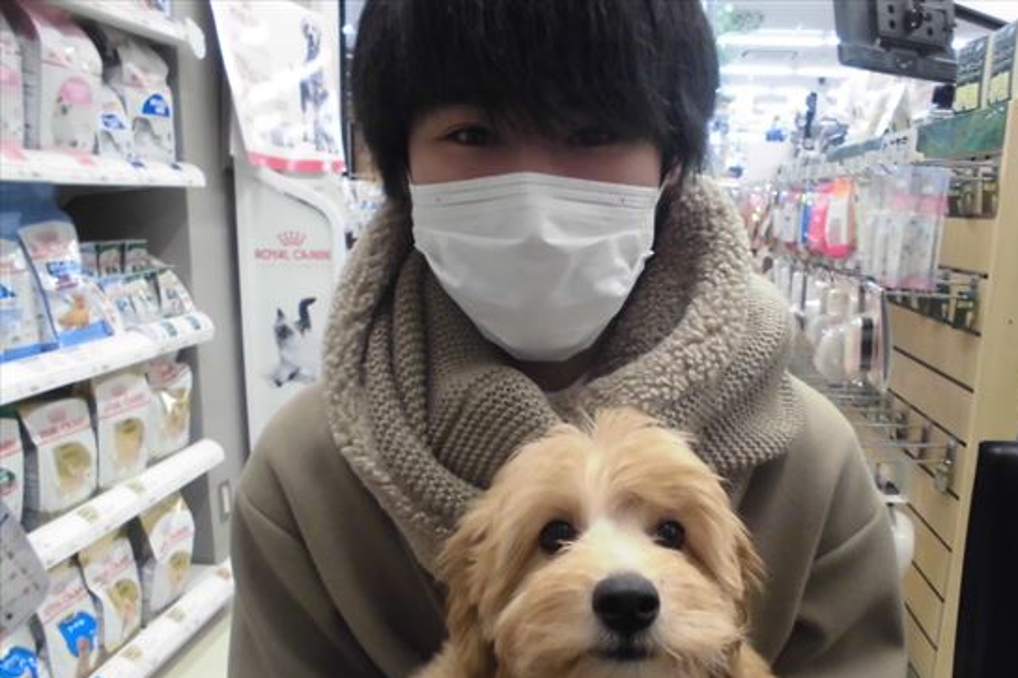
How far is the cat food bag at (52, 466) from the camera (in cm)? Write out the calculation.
Opposite edges: (52, 399), (64, 511)
Real size ≈ 25.4 cm
Apparent size = √((64 - 52)² + (511 - 399)²) = 113 px
Focal length ≈ 840 px
Distance from the camera = focal length × real size / apparent size = 840 × 25.4 / 113 = 188.8 cm
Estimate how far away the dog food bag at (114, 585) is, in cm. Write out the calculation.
Opposite edges: (100, 539), (129, 640)
Real size ≈ 26.0 cm
Apparent size = √((129 - 100)² + (640 - 539)²) = 105 px
Distance from the camera = focal length × real size / apparent size = 840 × 26.0 / 105 = 208.0 cm
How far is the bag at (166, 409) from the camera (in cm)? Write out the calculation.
Opposite edges: (168, 358), (173, 453)
Real size ≈ 25.8 cm
Apparent size = √((173 - 168)² + (453 - 358)²) = 95 px
Distance from the camera = focal length × real size / apparent size = 840 × 25.8 / 95 = 228.1 cm
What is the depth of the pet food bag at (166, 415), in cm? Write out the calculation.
Opposite edges: (168, 358), (173, 453)
Real size ≈ 25.8 cm
Apparent size = √((173 - 168)² + (453 - 358)²) = 95 px
Distance from the camera = focal length × real size / apparent size = 840 × 25.8 / 95 = 228.1 cm
